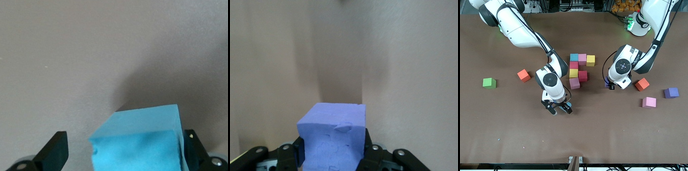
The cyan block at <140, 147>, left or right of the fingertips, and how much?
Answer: Right 1.1 cm.
